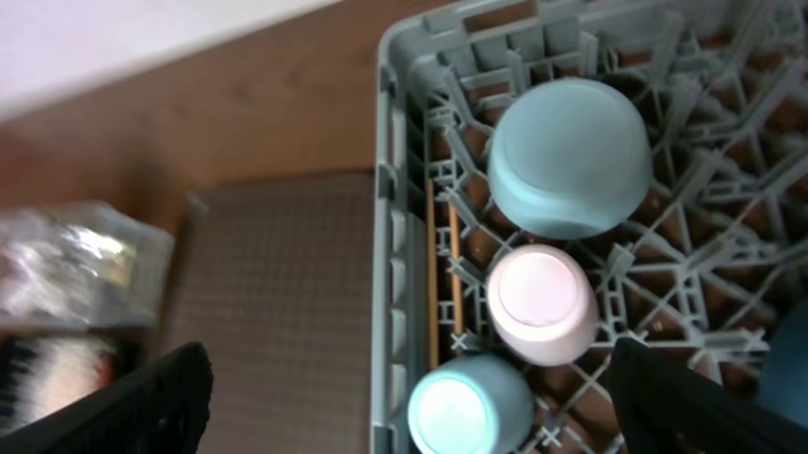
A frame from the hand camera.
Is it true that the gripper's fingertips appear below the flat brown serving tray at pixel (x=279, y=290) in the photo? Yes
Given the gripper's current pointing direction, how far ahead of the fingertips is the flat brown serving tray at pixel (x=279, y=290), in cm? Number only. 30.1
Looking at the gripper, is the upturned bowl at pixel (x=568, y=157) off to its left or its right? right
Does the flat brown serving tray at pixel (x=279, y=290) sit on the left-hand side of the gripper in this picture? Yes
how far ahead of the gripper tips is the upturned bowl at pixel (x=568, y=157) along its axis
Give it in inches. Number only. 7.7
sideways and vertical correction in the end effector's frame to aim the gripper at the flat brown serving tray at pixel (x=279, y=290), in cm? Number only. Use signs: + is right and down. (-13.3, 17.8)
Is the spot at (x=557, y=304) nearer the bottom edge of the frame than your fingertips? No
